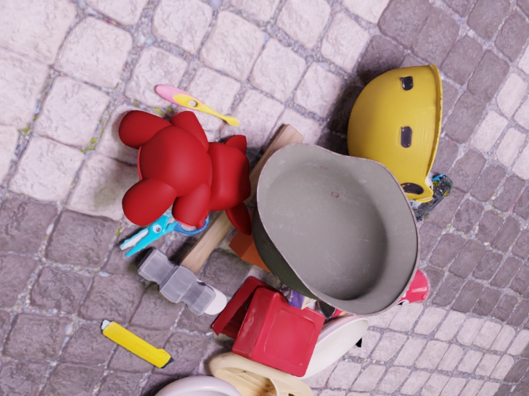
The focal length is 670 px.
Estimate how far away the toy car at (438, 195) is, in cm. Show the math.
Edge pixels: (447, 175), (417, 220)
Real span parallel to the image plane ≈ 10.3 cm
Span in the image = sqrt((447 - 417)^2 + (220 - 175)^2) = 54 px
Distance from the camera = focal length * real span / span in the image = 670 * 10.3 / 54 = 127.8 cm
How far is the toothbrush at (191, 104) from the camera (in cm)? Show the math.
Edge pixels: (154, 87), (239, 122)
Real span parallel to the image plane ≈ 12.7 cm
Span in the image = sqrt((239 - 154)^2 + (122 - 87)^2) = 92 px
Distance from the camera = focal length * real span / span in the image = 670 * 12.7 / 92 = 92.5 cm
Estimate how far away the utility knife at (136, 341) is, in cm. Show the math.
Edge pixels: (101, 323), (170, 363)
Real span parallel to the image plane ≈ 12.8 cm
Span in the image = sqrt((170 - 101)^2 + (363 - 323)^2) = 80 px
Distance from the camera = focal length * real span / span in the image = 670 * 12.8 / 80 = 107.2 cm
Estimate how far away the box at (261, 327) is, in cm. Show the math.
Edge pixels: (225, 306), (312, 354)
Real span parallel to the image plane ≈ 17.4 cm
Span in the image = sqrt((312 - 225)^2 + (354 - 306)^2) = 99 px
Distance from the camera = focal length * real span / span in the image = 670 * 17.4 / 99 = 117.8 cm
